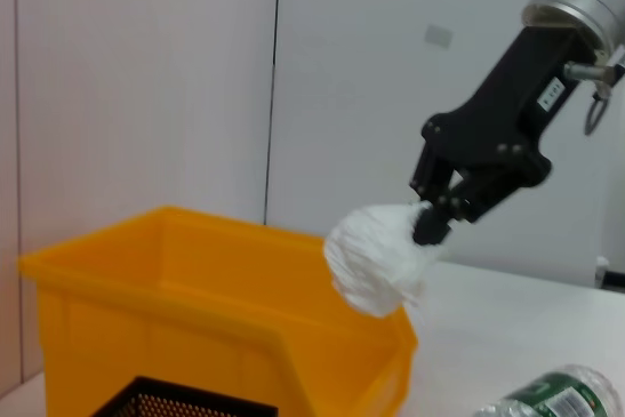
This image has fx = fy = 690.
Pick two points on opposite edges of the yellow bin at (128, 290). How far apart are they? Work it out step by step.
True size ≈ 23.0 cm
Edges: (39, 312), (403, 312)
Apparent size = 403 − 39 = 364 px
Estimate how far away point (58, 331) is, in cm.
42.4
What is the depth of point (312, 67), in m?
0.822
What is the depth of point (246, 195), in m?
0.814
